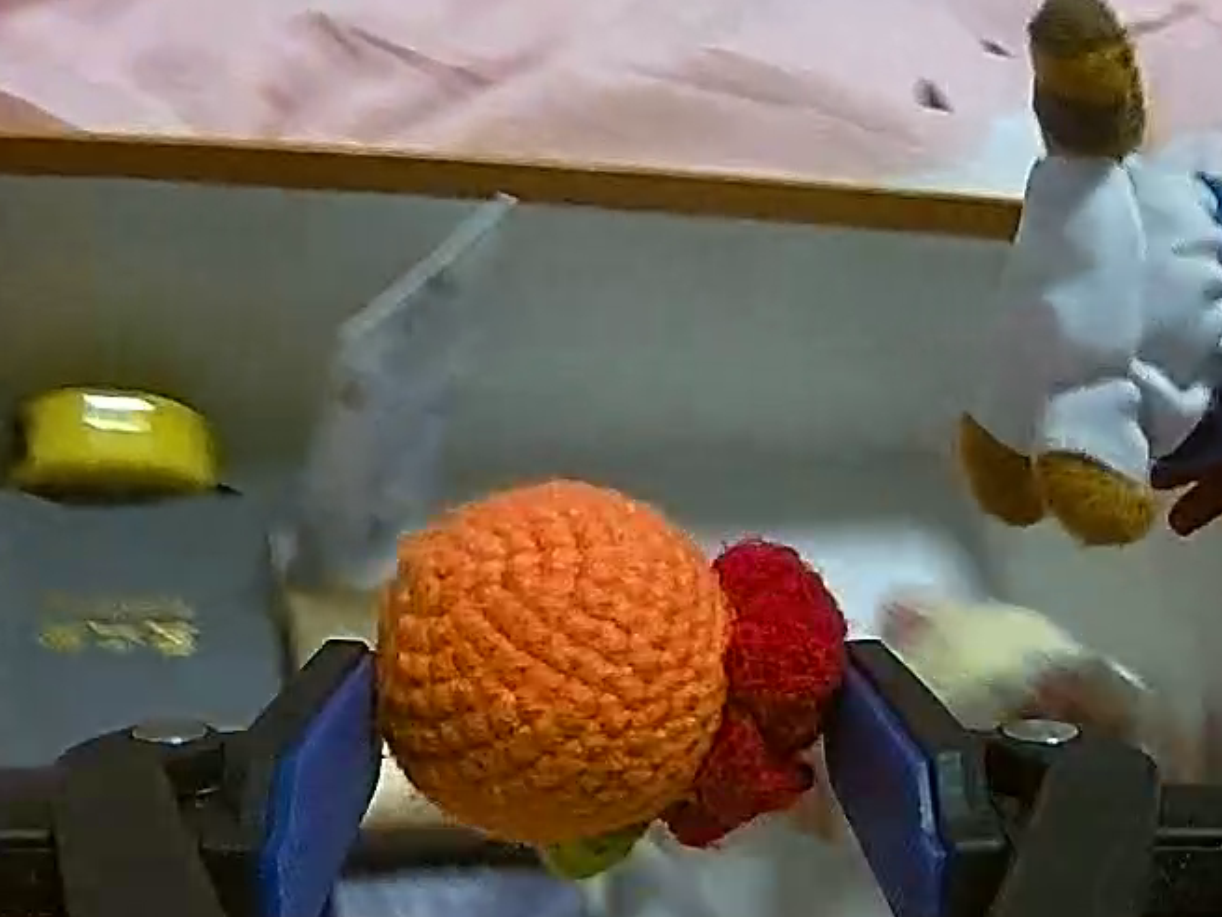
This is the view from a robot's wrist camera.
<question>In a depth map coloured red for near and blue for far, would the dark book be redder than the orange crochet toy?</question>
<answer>no</answer>
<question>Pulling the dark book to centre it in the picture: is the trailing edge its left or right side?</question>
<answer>left</answer>
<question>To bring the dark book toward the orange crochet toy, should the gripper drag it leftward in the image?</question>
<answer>no</answer>
